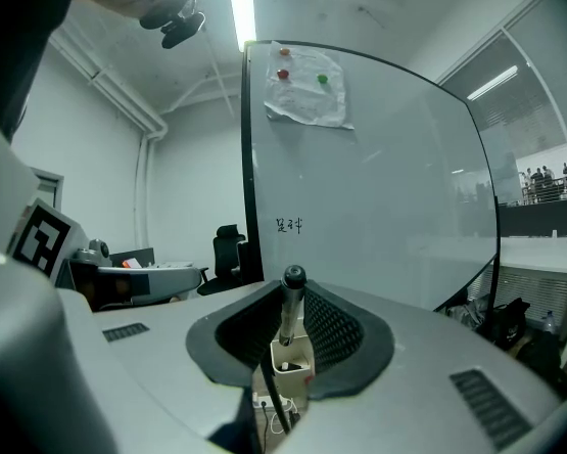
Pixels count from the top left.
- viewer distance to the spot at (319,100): 0.285 metres
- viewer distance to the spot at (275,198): 0.285 metres
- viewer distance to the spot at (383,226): 0.310 metres
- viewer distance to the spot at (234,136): 2.098 metres
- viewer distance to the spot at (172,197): 2.067 metres
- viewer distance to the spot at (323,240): 0.296 metres
